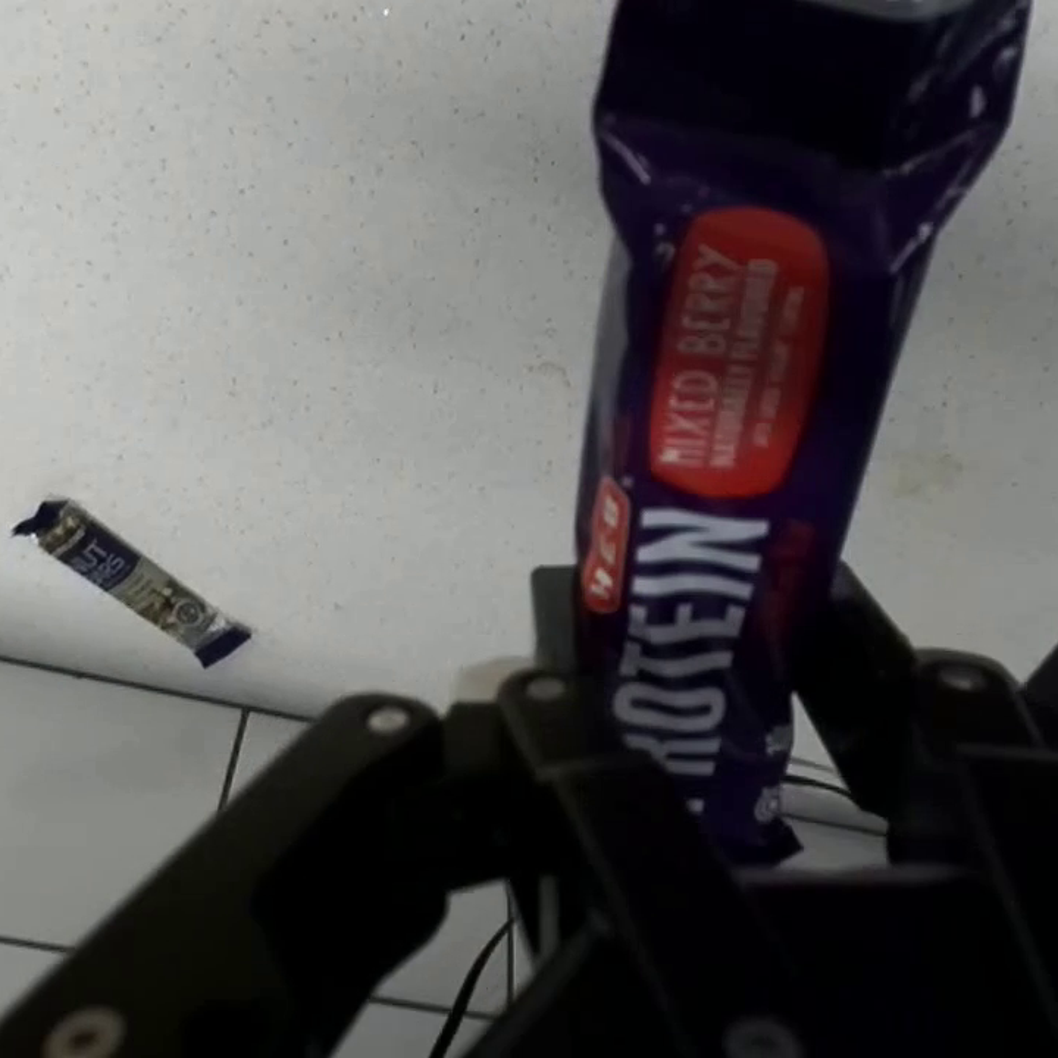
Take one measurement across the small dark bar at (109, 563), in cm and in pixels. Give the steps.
Actual size: about 16.1 cm
Opposite edges: (36, 512), (233, 651)
Apparent size = sqrt((233 - 36)^2 + (651 - 512)^2) = 241 px
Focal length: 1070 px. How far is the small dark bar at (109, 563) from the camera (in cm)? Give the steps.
Depth = focal length * actual size / apparent size = 1070 * 16.1 / 241 = 71.5 cm
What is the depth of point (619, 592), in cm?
14.0
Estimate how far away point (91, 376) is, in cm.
61.7
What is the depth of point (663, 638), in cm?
14.2
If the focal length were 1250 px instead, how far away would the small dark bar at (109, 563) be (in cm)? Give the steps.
Depth = focal length * actual size / apparent size = 1250 * 16.1 / 241 = 83.5 cm
